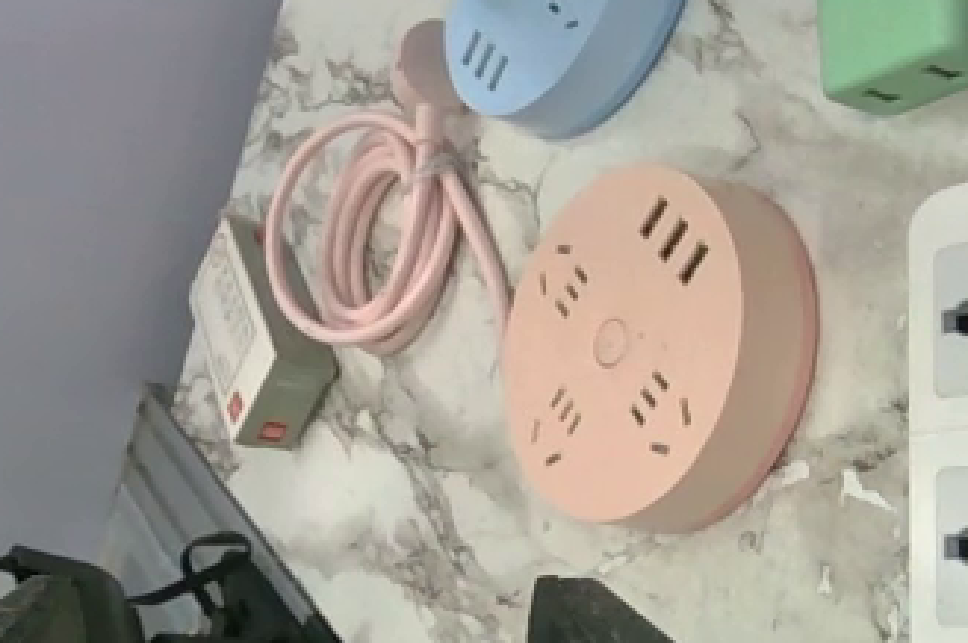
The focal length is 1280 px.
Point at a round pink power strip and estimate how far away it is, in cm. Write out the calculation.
Pixel: (665, 299)
Opposite edges: (614, 524), (702, 181)
Span in the image = √((702 − 614)² + (524 − 181)²) = 354 px
True span ≈ 10.0 cm
Depth = focal length × true span / span in the image = 1280 × 10.0 / 354 = 36.2 cm
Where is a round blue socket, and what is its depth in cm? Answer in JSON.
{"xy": [562, 19], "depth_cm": 41.9}
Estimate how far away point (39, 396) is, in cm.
79.6
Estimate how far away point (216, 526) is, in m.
0.697
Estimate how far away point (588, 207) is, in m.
0.401
